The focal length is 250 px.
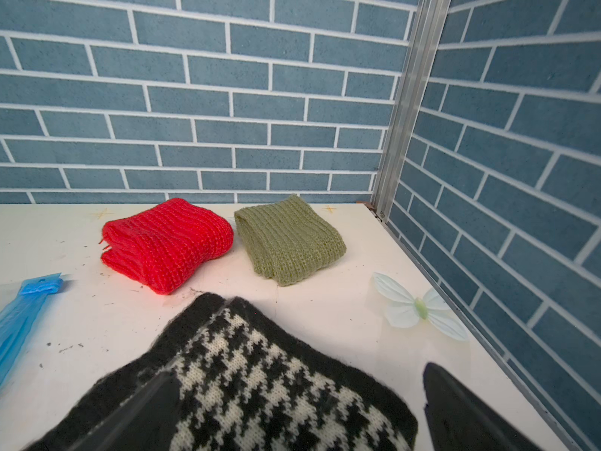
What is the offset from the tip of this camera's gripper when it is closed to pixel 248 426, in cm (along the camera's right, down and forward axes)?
(-2.8, 5.6, 5.0)

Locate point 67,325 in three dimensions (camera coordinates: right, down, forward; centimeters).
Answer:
(-21.7, 8.7, 22.6)

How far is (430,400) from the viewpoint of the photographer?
8.8cm

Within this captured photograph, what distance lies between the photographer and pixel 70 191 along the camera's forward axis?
0.410 meters

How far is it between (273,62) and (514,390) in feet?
1.529

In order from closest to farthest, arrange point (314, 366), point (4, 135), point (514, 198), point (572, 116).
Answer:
1. point (314, 366)
2. point (572, 116)
3. point (514, 198)
4. point (4, 135)

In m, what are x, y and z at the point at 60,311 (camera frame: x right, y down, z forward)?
(-0.236, 0.078, 0.237)

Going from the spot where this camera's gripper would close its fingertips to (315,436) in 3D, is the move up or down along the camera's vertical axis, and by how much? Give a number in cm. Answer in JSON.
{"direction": "down", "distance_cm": 5.6}

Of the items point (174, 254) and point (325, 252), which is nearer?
point (174, 254)

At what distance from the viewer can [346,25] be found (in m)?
0.393

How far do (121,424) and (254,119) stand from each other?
418 mm

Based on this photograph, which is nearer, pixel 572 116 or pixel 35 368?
pixel 35 368

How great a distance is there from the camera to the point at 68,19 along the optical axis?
0.318m

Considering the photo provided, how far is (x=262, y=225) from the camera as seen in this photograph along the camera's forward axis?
0.312m

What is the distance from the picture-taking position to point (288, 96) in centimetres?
41.9

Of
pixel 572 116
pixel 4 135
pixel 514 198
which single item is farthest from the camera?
pixel 4 135

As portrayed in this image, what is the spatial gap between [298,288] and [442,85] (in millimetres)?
358

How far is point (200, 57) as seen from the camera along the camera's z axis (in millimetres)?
368

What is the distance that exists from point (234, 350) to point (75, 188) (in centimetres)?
42.5

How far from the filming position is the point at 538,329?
10.75 inches

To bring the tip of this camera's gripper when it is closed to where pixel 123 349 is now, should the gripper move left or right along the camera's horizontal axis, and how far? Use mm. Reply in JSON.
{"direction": "left", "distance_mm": 153}

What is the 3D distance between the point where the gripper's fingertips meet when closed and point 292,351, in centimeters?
9.7

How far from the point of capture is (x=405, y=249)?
48.4 cm

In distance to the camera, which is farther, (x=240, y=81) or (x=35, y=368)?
(x=240, y=81)

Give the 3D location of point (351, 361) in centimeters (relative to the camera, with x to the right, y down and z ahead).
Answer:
(4.6, 11.7, 23.3)

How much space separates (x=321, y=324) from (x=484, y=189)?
263mm

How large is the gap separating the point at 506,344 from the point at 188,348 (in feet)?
1.162
